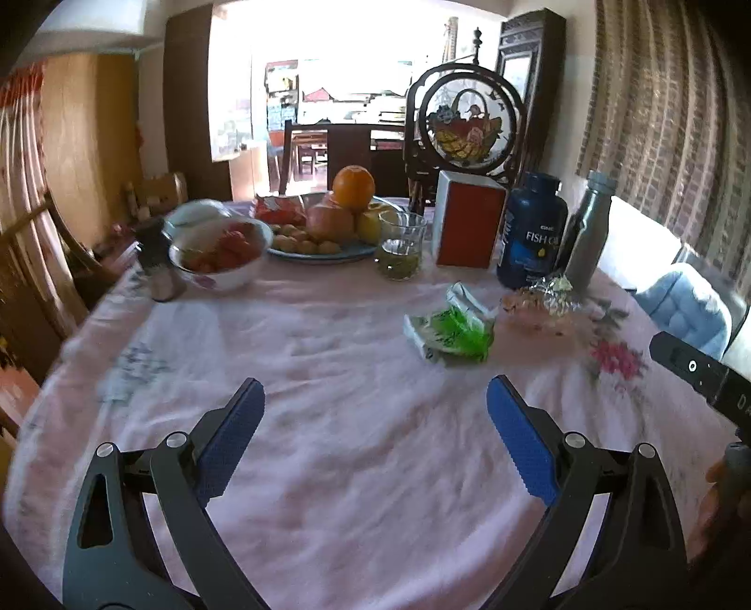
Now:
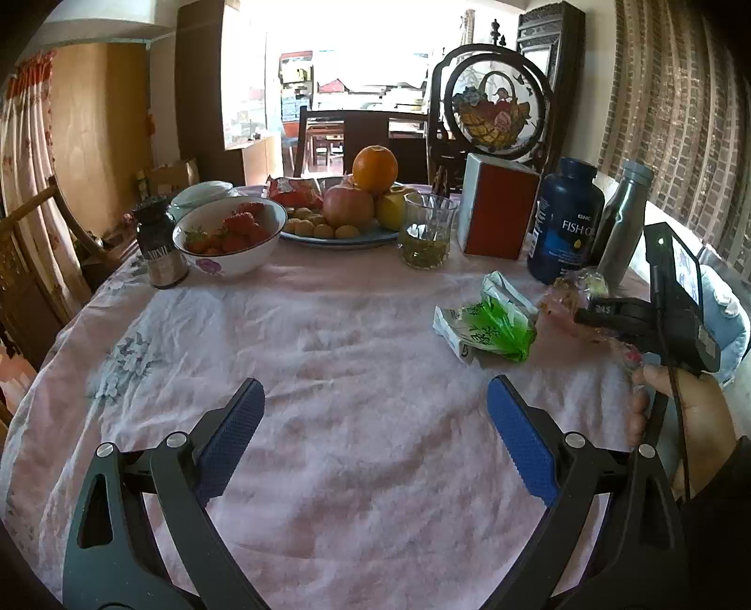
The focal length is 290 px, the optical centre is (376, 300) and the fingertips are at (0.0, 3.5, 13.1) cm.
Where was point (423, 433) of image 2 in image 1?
[394, 423]
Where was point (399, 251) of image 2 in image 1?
[376, 264]
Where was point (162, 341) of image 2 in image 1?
[165, 350]
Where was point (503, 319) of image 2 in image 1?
[465, 325]
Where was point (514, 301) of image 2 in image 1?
[473, 309]
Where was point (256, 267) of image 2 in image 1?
[247, 282]
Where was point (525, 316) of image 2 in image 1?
[482, 322]
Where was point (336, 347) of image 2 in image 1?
[319, 352]
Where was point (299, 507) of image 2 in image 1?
[290, 486]
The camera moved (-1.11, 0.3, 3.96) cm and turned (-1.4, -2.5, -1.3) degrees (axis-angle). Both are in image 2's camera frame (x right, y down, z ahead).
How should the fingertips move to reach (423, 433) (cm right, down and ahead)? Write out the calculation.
Match in image 1: (394, 423)
Lens distortion: too large to triangulate
Depth ≈ 19.2 cm
Right of the camera ≈ 3.4 cm
Down from the camera ≈ 9.7 cm
From the fingertips = (right, down, depth) - fingertips = (3.4, 9.7, 19.2) - (0.0, 3.5, 13.1) = (3.4, 6.2, 6.1) cm
Between the fingers? no
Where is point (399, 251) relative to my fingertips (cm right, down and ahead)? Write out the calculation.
Match in image 1: (376, 264)
Lens distortion: small
Without the rotation = (376, 264) rotated by (1.4, 2.5, 1.3) degrees = (390, 257)
Disparity in x = 390 - 399 = -9 px, too small to triangulate
Depth ≈ 37.6 cm
Right of the camera = (x - centre x) · depth / focal length = (399 - 376) · 37.6 / 290 = 3.0 cm
Down from the camera = (y - centre y) · depth / focal length = (251 - 300) · 37.6 / 290 = -6.4 cm
From the fingertips = (right, down, depth) - fingertips = (3.0, -6.4, 37.6) - (0.0, 3.5, 13.1) = (3.0, -9.9, 24.5) cm
Between the fingers? no
